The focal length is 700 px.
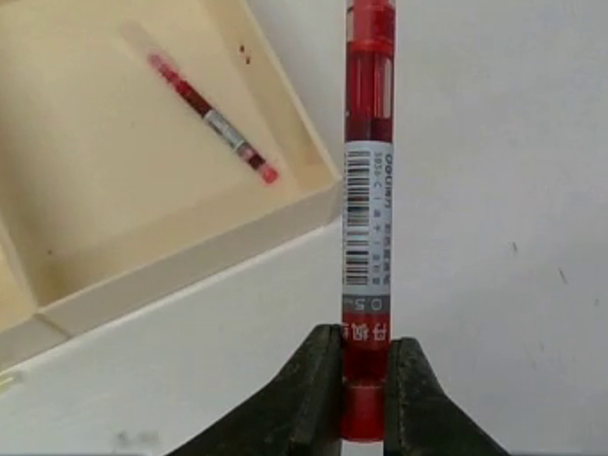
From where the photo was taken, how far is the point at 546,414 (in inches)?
16.48

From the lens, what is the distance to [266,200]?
451mm

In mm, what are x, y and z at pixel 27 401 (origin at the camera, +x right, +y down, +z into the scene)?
(-153, 98, 407)

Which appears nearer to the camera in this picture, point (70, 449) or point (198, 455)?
point (198, 455)

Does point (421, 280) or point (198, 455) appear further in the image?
point (421, 280)

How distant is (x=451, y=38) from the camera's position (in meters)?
0.502

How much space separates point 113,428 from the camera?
40.4 centimetres

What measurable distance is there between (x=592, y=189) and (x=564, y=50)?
0.110 meters

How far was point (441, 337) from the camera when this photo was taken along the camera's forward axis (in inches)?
16.98

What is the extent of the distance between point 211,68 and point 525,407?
0.979 ft

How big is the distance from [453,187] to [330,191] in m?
0.111

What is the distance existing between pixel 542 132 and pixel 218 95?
224 millimetres

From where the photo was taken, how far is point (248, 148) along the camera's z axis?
45.7cm

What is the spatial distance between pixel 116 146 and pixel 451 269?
0.224m

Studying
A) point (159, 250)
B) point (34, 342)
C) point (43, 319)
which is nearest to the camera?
point (43, 319)

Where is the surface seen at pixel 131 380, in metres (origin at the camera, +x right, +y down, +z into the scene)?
(-0.098, 0.088, 0.414)

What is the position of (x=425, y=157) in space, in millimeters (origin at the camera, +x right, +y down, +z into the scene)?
(82, -47, 471)

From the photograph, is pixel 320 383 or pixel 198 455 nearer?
pixel 198 455

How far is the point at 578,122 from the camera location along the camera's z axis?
1.600 feet

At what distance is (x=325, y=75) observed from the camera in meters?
0.486

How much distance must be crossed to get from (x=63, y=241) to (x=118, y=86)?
0.107 metres

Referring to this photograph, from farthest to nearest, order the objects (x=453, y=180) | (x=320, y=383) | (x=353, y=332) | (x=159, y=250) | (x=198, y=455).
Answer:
(x=453, y=180) → (x=159, y=250) → (x=353, y=332) → (x=320, y=383) → (x=198, y=455)

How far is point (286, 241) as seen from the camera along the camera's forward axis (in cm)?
44.5
